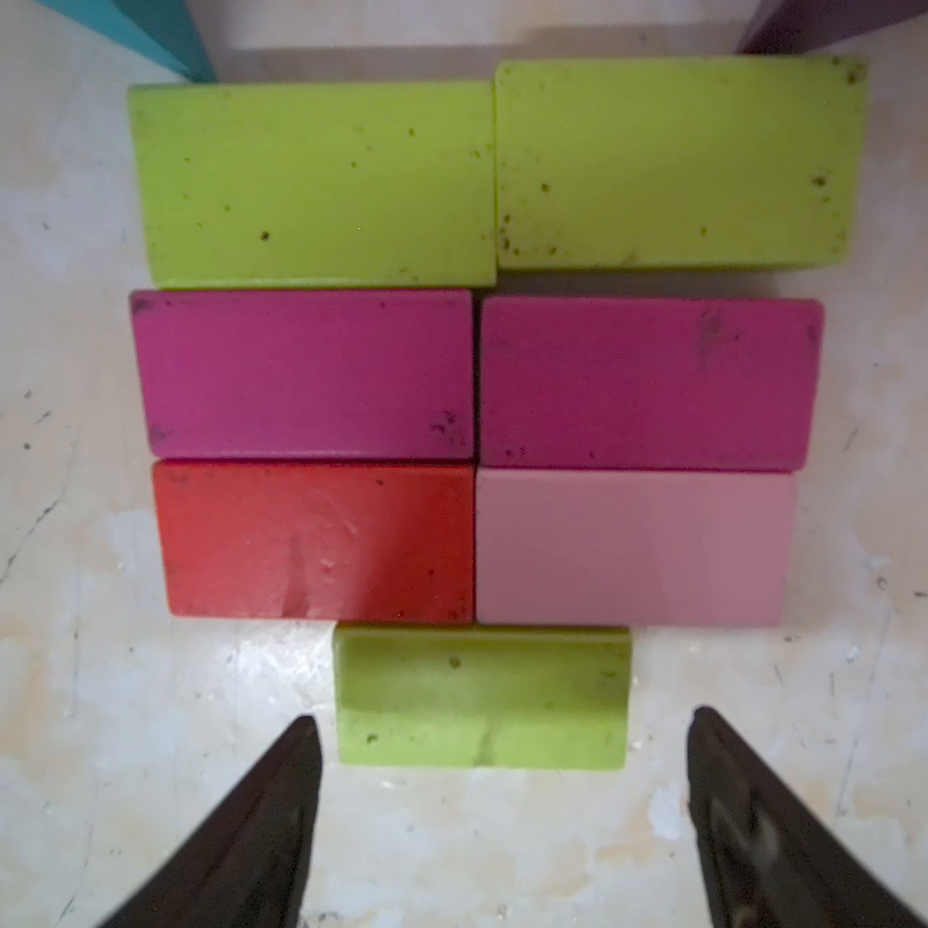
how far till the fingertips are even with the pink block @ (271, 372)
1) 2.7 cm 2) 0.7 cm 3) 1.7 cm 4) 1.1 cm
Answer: 1) 2.7 cm
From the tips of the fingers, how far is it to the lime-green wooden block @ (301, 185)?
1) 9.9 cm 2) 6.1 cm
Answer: 1) 9.9 cm
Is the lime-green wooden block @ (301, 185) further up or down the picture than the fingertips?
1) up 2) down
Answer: 1) up
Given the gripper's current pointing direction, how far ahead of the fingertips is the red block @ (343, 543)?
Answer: 2.0 cm.
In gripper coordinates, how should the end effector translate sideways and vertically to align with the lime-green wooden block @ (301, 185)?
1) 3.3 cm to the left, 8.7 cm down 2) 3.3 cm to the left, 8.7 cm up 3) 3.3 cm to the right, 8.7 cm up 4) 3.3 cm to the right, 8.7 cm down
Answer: 2) 3.3 cm to the left, 8.7 cm up
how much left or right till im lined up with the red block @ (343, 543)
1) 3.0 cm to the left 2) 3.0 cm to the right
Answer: 1) 3.0 cm to the left
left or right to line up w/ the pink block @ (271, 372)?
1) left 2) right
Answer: 1) left
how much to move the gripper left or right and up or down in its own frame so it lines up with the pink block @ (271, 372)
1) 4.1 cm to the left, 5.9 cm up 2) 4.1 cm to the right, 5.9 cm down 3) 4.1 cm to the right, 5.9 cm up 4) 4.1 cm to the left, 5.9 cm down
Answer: 1) 4.1 cm to the left, 5.9 cm up
